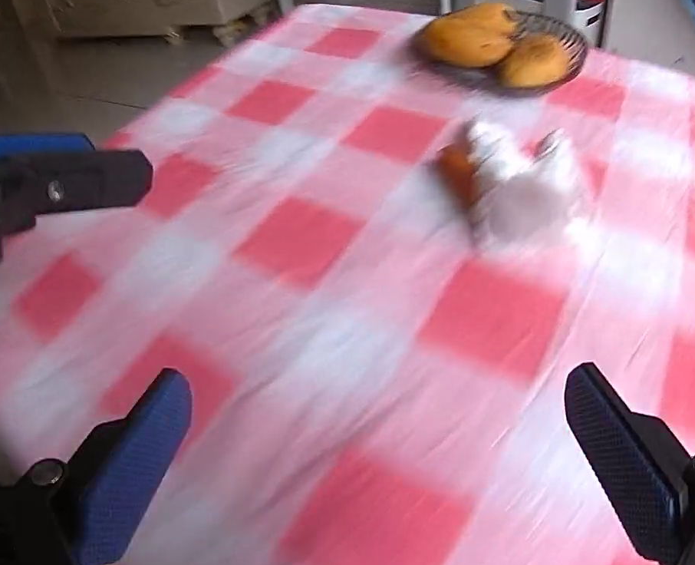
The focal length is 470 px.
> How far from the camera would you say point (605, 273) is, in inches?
Roughly 8 in from the viewpoint.
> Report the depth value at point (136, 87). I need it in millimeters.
About 1375 mm.
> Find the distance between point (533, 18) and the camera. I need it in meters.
Approximately 0.35 m.
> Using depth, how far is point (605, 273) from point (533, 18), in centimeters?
About 28 cm apart.
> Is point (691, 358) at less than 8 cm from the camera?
no
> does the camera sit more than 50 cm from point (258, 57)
no
